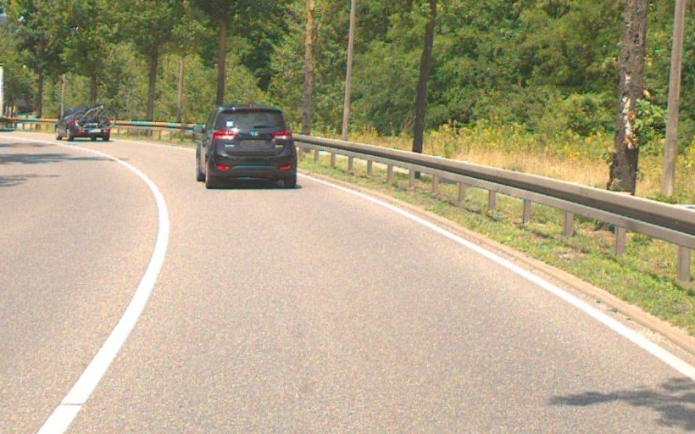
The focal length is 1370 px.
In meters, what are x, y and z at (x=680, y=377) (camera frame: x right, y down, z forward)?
(1.96, 0.90, 8.10)

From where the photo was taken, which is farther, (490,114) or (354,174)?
(490,114)

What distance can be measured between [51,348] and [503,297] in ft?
13.4

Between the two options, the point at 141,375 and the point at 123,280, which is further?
the point at 123,280

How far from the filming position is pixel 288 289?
12241mm

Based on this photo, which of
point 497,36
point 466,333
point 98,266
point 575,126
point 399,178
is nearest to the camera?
point 466,333

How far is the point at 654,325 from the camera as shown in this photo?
32.7 feet

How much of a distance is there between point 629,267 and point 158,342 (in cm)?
530

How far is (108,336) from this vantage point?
32.3 feet

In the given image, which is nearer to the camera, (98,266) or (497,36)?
(98,266)

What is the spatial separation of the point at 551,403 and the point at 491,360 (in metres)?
1.34

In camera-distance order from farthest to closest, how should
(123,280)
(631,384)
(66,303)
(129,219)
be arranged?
(129,219), (123,280), (66,303), (631,384)

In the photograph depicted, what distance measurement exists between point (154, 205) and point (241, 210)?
224 centimetres

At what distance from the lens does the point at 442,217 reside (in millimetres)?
19482

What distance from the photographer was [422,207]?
2142 centimetres

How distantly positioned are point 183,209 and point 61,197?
13.8ft

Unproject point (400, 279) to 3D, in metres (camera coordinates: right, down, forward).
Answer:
(0.50, 0.56, 13.01)

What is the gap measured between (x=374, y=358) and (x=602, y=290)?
11.6 feet

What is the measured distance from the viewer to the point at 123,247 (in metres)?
16.1

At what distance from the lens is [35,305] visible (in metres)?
11.3

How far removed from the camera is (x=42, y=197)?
24795 millimetres

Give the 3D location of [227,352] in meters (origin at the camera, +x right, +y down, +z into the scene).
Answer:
(-0.79, 0.85, 9.17)

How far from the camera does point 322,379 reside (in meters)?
8.20
